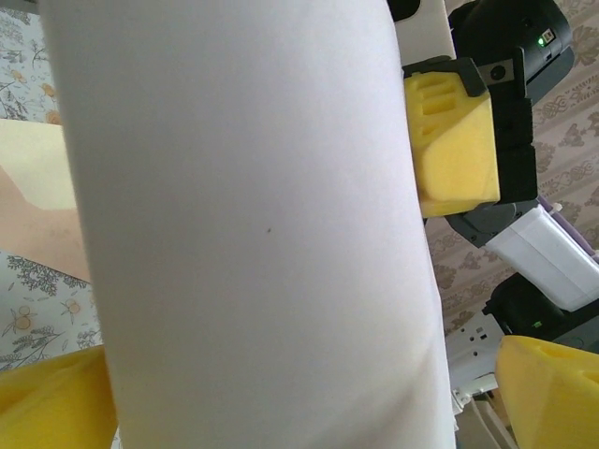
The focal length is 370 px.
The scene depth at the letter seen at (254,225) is 0.07 metres.
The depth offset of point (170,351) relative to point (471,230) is -0.21 metres.
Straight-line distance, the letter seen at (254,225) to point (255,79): 0.03 metres.
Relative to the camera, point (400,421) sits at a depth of 0.08 metres.
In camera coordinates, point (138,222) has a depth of 0.07 metres.
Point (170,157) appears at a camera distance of 0.06 metres.
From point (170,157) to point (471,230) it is 0.26 metres.
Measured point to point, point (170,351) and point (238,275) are 0.02 metres apart.
